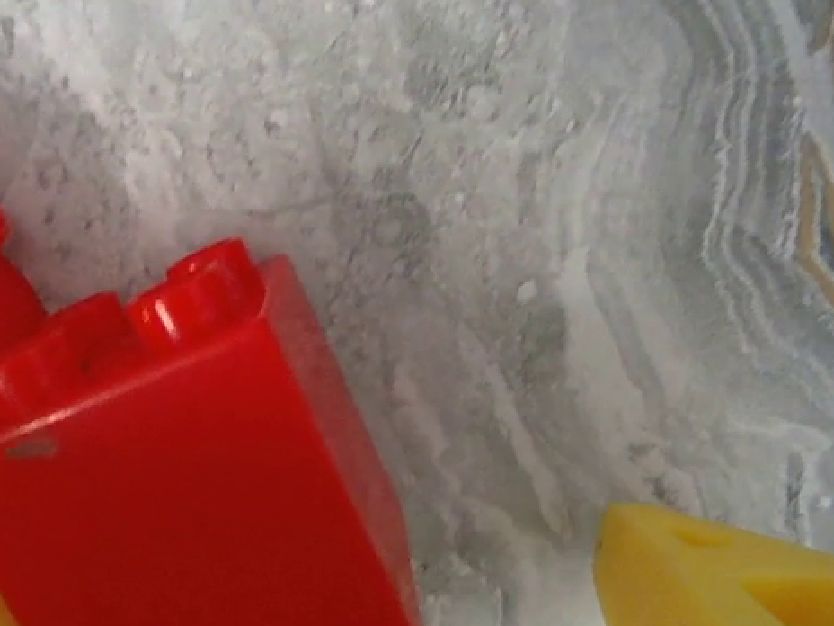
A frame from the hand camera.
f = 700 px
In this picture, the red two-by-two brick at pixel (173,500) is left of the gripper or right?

From what I can see, left.

